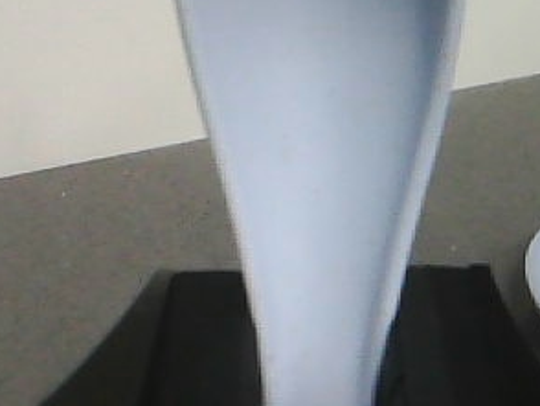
Camera distance of the spot at (219, 193)? Roughly is fine. Looks like 72 cm.
How much further from the lens than the spot at (142, 401) is the spot at (417, 291)? Roughly is fine. 2 cm.
how far the spot at (349, 370) from the spot at (397, 70)
Roughly is fine. 4 cm
If you stretched a string from the spot at (72, 256) straight to the spot at (311, 78), how long would it be? Roughly is fine. Around 56 cm, point to point.
Given the spot at (72, 256) and the spot at (349, 370), return the one farther from the camera. The spot at (72, 256) is farther.
Range to the spot at (397, 70)? Roughly is fine. 11 cm or so.
Tell me the distance from the viewpoint to the spot at (311, 78). Roughly is fine. Maybe 12 cm.
